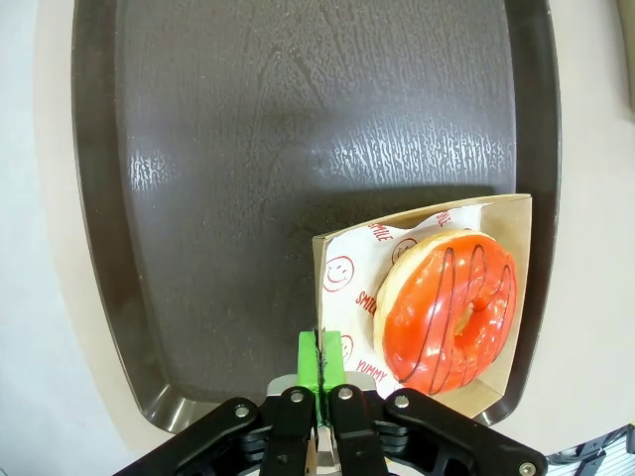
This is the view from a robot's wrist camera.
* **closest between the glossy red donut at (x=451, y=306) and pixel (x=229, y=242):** the glossy red donut at (x=451, y=306)
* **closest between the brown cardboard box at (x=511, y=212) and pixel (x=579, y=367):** the brown cardboard box at (x=511, y=212)
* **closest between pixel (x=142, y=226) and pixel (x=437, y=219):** pixel (x=437, y=219)
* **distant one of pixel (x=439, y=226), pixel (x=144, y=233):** pixel (x=144, y=233)
